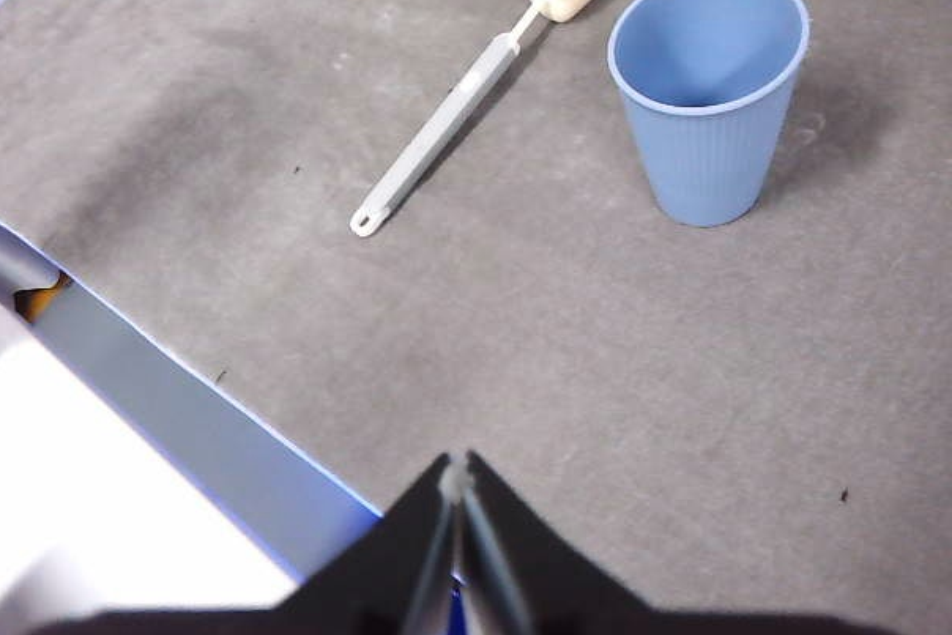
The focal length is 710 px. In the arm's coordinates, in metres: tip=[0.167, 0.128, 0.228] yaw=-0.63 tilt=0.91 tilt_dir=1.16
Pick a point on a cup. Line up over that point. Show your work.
Cup: at (708, 48)
Going straight down, the gripper lands at: (584, 627)
Offset right in the picture ≈ 0.089 m
Offset up in the picture ≈ 0.254 m
Picture right, in the arm's axes = (cos(yaw), sin(yaw)) = (cos(-0.63), sin(-0.63)) = (0.808, -0.589)
Picture up, in the arm's axes = (-sin(yaw), cos(yaw)) = (0.589, 0.808)
Move = offset right × picture right + offset up × picture up = 0.089 × (0.808, -0.589) + 0.254 × (0.589, 0.808) = (0.222, 0.153) m
Goal = tip + move = (0.167, 0.128) + (0.222, 0.153) = (0.389, 0.281) m
Distance to move = √(0.222² + 0.153²) = 0.270 m
Already lined up (within 0.02 m)? 0.270 ≥ 0.02, so no
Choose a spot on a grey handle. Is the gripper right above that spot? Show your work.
Grey handle: at (498, 55)
Going straight down, the gripper lands at: (584, 627)
Offset right in the picture ≈ -0.025 m
Offset up in the picture ≈ 0.341 m
Picture right, in the arm's axes = (cos(yaw), sin(yaw)) = (cos(-0.63), sin(-0.63)) = (0.808, -0.589)
Picture up, in the arm's axes = (-sin(yaw), cos(yaw)) = (0.589, 0.808)
Move = offset right × picture right + offset up × picture up = -0.025 × (0.808, -0.589) + 0.341 × (0.589, 0.808) = (0.181, 0.290) m
Goal = tip + move = (0.167, 0.128) + (0.181, 0.290) = (0.348, 0.418) m
Distance to move = √(0.181² + 0.290²) = 0.342 m
Lined up (within 0.02 m)? 0.342 ≥ 0.02, so no
